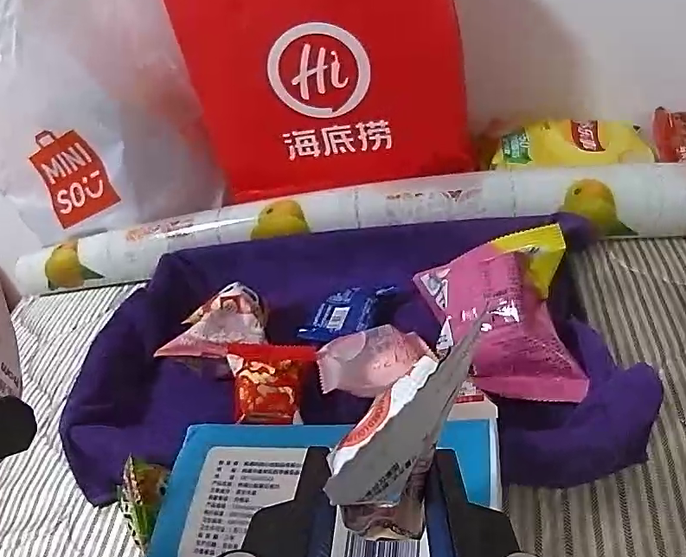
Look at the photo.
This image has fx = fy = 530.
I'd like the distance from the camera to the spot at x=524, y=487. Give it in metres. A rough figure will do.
I'd estimate 0.25 m.
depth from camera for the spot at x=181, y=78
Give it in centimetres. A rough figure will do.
Around 49 cm.
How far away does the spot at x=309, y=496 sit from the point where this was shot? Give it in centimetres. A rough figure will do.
That's 9 cm.
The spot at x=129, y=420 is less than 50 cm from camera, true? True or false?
True
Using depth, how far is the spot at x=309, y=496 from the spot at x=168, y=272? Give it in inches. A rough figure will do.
About 15 in.
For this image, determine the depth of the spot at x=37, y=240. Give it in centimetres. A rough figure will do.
54 cm from the camera.
